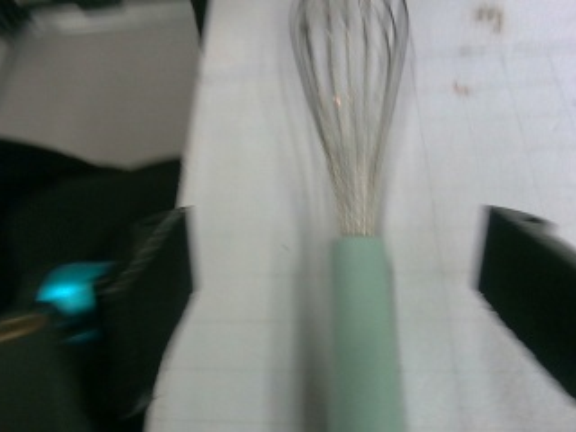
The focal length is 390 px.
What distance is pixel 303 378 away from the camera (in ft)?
0.51

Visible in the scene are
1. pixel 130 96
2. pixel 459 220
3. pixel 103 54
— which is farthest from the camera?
pixel 103 54

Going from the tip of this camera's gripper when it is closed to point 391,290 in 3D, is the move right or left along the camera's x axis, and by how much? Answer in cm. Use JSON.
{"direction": "right", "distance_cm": 3.3}

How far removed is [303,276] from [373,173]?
61 millimetres

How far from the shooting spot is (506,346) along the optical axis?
0.15 meters

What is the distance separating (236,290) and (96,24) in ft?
4.63

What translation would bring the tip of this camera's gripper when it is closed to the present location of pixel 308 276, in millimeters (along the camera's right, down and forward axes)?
(-2, 20, 61)

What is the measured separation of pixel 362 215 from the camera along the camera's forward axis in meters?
0.18

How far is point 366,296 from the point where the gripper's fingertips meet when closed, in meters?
0.04

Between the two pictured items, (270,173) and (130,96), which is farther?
(130,96)

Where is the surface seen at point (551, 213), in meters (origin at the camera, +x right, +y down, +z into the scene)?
(0.116, -0.001, 0.169)

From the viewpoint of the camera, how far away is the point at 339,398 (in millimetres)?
133

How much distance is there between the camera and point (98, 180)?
0.36 meters

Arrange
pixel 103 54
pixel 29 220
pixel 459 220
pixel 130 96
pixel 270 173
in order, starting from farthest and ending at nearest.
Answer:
1. pixel 103 54
2. pixel 130 96
3. pixel 29 220
4. pixel 270 173
5. pixel 459 220

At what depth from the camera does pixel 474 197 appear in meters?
0.18

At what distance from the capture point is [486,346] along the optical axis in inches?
5.97

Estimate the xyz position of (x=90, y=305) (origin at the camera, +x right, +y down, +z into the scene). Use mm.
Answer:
(-34, 16, 69)

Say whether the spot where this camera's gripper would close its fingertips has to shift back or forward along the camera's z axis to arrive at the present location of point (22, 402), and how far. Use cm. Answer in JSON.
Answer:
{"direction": "back", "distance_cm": 6.3}

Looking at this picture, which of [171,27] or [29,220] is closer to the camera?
[29,220]

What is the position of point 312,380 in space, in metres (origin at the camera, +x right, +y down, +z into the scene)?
(0.010, 0.066, 0.156)

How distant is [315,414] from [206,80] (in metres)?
0.19

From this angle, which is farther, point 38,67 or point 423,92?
point 38,67

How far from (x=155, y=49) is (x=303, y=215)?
46.60 inches

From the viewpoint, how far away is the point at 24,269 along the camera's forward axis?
1.023 ft

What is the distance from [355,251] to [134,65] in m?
1.21

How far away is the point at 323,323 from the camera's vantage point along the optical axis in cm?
16.4

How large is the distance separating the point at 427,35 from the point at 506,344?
170 millimetres
